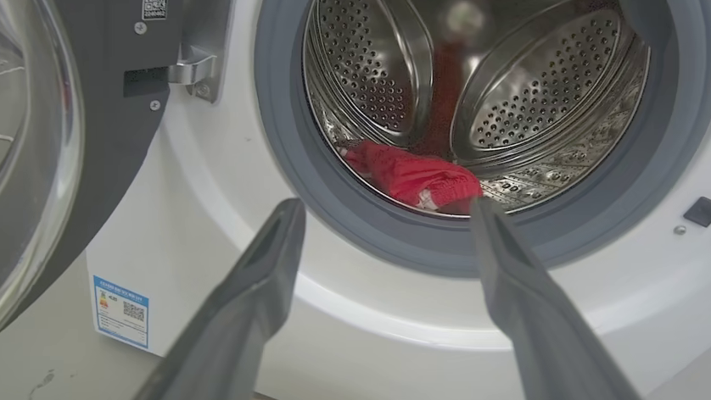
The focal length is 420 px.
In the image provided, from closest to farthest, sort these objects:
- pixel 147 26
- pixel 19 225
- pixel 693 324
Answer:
1. pixel 19 225
2. pixel 147 26
3. pixel 693 324

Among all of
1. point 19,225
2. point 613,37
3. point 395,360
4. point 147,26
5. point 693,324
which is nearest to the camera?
point 19,225

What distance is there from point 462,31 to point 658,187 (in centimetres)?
40.5

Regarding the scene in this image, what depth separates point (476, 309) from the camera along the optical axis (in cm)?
41.5

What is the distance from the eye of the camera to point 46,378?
0.534m

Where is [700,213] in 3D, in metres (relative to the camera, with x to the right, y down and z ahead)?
(0.274, 0.011, 0.306)

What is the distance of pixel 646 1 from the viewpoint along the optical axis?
271 millimetres

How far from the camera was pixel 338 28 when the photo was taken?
2.189 ft

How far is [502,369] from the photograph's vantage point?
42.8 centimetres

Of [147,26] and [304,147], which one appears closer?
[147,26]

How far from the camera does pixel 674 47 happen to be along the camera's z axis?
255mm

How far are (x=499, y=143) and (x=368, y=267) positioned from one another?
0.405 meters

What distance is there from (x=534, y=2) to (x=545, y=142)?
22.2 cm

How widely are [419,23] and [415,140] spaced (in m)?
0.197

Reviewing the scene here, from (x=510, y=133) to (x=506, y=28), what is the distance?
0.175m

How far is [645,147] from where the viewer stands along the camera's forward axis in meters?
0.305

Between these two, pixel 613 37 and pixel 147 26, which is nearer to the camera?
pixel 147 26

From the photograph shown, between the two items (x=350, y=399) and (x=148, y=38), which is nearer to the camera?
(x=148, y=38)

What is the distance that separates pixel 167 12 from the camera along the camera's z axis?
266 millimetres

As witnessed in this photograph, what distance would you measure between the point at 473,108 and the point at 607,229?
1.285 feet

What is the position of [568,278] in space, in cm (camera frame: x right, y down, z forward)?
(19.6, 7.3, 37.2)

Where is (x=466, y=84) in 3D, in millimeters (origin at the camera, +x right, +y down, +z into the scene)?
(178, -186, 657)

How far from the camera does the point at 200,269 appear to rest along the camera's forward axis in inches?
17.50
